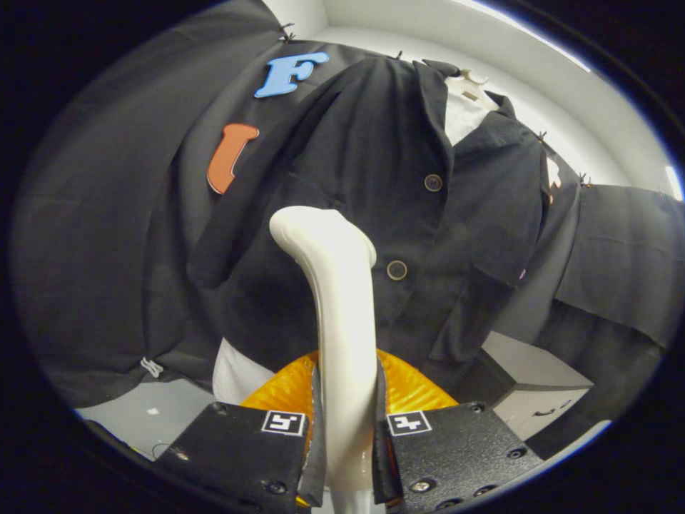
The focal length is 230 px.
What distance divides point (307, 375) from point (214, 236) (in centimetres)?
22.2

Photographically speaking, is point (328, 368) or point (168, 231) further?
point (168, 231)

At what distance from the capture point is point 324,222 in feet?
0.46

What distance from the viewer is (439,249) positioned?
246 mm

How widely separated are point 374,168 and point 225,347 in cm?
29.8

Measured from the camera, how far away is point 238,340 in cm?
23.3

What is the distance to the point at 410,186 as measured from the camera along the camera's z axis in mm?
242

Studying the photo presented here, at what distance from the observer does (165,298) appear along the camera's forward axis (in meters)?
0.74

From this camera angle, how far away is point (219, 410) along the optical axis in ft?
0.19

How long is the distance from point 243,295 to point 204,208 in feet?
2.09

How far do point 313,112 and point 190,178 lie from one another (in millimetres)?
644

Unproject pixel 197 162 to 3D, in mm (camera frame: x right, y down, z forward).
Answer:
(-514, -388, 644)

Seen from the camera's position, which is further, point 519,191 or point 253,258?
point 519,191

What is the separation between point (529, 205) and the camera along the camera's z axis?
269 millimetres

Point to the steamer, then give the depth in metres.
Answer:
(335, 300), 0.120 metres

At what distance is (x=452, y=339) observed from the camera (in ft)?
0.81

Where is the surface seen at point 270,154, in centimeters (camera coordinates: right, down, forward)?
(-8.7, -14.2, 24.8)

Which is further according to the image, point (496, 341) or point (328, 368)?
point (496, 341)

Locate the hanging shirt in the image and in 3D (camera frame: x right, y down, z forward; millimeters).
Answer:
(389, 178), at (50, -99, 241)
